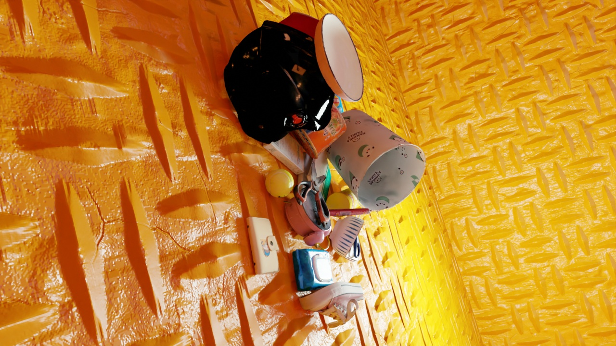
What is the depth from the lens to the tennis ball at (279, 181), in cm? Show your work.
Edge pixels: (264, 183), (294, 183)
True size across the view ≈ 6.6 cm
Size in the image = 294 - 264 = 30 px
Focal length ≈ 440 px
Distance = focal length × true size / size in the image = 440 × 6.6 / 30 = 96.8 cm
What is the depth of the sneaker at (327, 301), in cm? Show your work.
Edge pixels: (303, 309), (360, 284)
True size across the view ≈ 14.4 cm
Size in the image = √((360 - 303)² + (309 - 284)²) = 62 px
Distance = focal length × true size / size in the image = 440 × 14.4 / 62 = 102.2 cm
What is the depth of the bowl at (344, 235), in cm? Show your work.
Edge pixels: (352, 215), (352, 261)
True size across the view ≈ 12.5 cm
Size in the image = 261 - 215 = 46 px
Distance = focal length × true size / size in the image = 440 × 12.5 / 46 = 119.6 cm
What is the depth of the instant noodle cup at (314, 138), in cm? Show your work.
Edge pixels: (302, 147), (341, 115)
True size across the view ≈ 13.4 cm
Size in the image = √((341 - 302)² + (147 - 115)²) = 50 px
Distance = focal length × true size / size in the image = 440 × 13.4 / 50 = 117.9 cm
